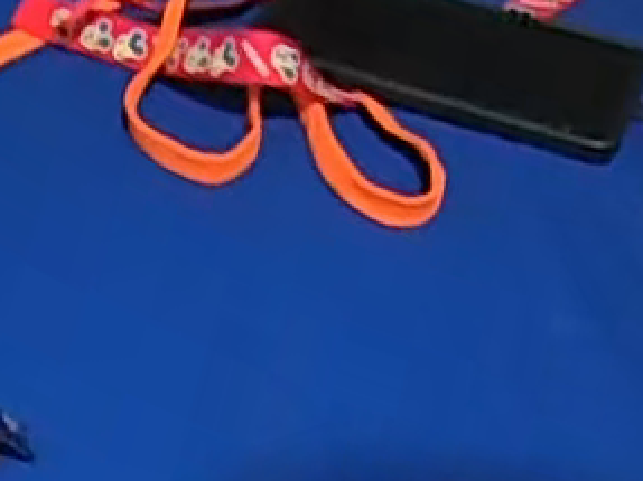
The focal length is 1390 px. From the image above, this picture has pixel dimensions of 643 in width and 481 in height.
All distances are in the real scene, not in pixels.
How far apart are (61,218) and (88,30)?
0.083 meters

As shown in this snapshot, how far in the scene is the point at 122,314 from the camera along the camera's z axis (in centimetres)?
59.3

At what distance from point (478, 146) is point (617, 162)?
0.056 metres

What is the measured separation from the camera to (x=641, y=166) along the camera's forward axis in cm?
57.3

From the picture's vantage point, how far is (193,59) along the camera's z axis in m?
0.571

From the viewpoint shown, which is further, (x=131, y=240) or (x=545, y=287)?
(x=131, y=240)

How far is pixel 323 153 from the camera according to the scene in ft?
1.820

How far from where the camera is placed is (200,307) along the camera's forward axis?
579 mm

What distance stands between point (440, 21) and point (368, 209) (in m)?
0.133

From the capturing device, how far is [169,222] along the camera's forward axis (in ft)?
1.926

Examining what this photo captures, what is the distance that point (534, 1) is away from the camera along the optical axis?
66.7cm

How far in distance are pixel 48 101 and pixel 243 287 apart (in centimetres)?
12.5

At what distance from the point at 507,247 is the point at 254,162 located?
0.348 feet

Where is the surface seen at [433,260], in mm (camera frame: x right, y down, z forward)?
(43, 8, 537)

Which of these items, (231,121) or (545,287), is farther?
(231,121)

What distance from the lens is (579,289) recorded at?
525 mm

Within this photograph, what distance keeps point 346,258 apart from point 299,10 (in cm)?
16.3

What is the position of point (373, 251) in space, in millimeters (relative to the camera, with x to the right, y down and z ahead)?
(20, 4, 544)

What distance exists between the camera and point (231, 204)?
576 millimetres

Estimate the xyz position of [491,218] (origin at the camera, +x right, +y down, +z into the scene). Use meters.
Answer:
(0.067, -0.009, 0.550)
